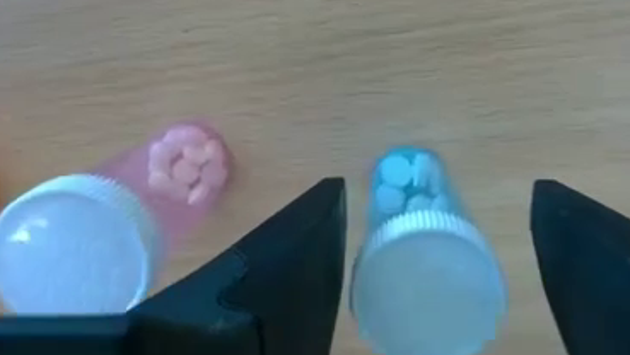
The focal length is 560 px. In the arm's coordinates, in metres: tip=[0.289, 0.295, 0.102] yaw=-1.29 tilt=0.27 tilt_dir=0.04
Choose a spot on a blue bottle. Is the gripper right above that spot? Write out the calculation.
Blue bottle: at (420, 256)
Where the gripper would land: (441, 202)
Offset right in the picture ≈ -0.006 m
Offset up in the picture ≈ -0.003 m
Picture right, in the arm's axes = (cos(yaw), sin(yaw)) = (cos(-1.29), sin(-1.29)) = (0.277, -0.961)
Picture up, in the arm's axes = (-sin(yaw), cos(yaw)) = (0.961, 0.277)
Move = offset right · picture right + offset up · picture up = -0.006 · (0.277, -0.961) + (-0.003) · (0.961, 0.277) = (-0.005, 0.005) m
Target = tip + move = (0.289, 0.295) + (-0.005, 0.005) = (0.284, 0.300) m
Length of the move = √((-0.005)² + 0.005²) = 0.007 m
Lined up (within 0.02 m)? 0.007 < 0.02, so yes
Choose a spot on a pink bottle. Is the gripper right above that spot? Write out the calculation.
Pink bottle: at (94, 229)
Where the gripper would land: (441, 202)
Offset right in the picture ≈ -0.058 m
Offset up in the picture ≈ 0.001 m
Picture right, in the arm's axes = (cos(yaw), sin(yaw)) = (cos(-1.29), sin(-1.29)) = (0.277, -0.961)
Picture up, in the arm's axes = (-sin(yaw), cos(yaw)) = (0.961, 0.277)
Move = offset right · picture right + offset up · picture up = -0.058 · (0.277, -0.961) + 0.001 · (0.961, 0.277) = (-0.015, 0.056) m
Target = tip + move = (0.289, 0.295) + (-0.015, 0.056) = (0.274, 0.351) m
Length of the move = √((-0.015)² + 0.056²) = 0.058 m
Lined up (within 0.02 m)? 0.058 ≥ 0.02, so no
